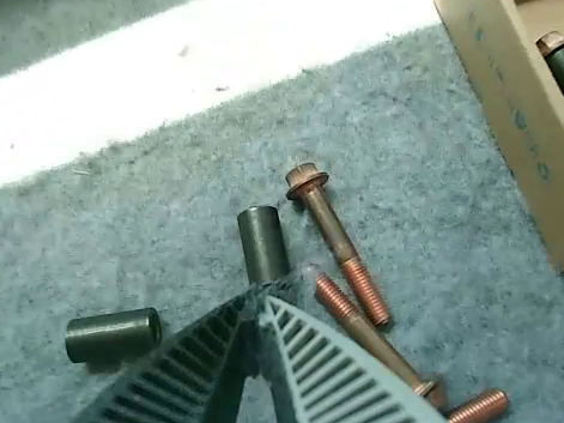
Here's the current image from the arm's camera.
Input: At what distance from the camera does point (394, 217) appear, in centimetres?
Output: 23.8 cm
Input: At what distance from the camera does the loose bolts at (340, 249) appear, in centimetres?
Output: 22.5 cm
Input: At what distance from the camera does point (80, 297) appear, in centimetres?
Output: 23.0 cm
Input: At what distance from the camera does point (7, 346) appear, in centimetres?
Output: 22.3 cm
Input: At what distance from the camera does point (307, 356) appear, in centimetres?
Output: 10.3 cm
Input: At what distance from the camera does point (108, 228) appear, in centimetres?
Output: 24.1 cm
